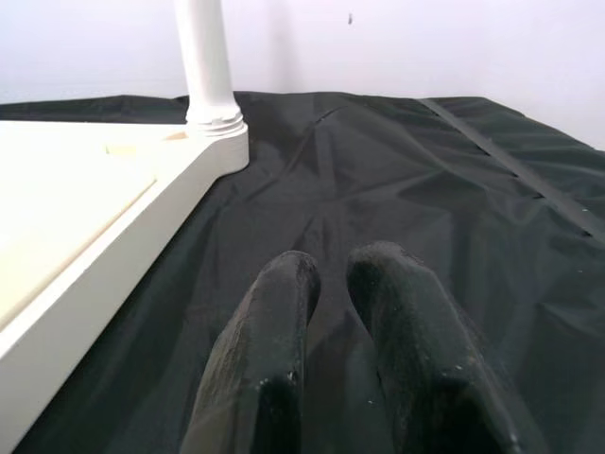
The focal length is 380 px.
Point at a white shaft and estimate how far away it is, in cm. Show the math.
Location: (213, 113)
Edge pixels: (184, 68), (228, 64)
Size in the image = sqrt((228 - 184)**2 + (68 - 64)**2) = 44 px
Actual size ~ 3.4 cm
Depth = focal length * actual size / size in the image = 380 * 3.4 / 44 = 29.4 cm
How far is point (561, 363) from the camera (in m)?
0.154
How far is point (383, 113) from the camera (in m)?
0.432
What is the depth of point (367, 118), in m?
0.406
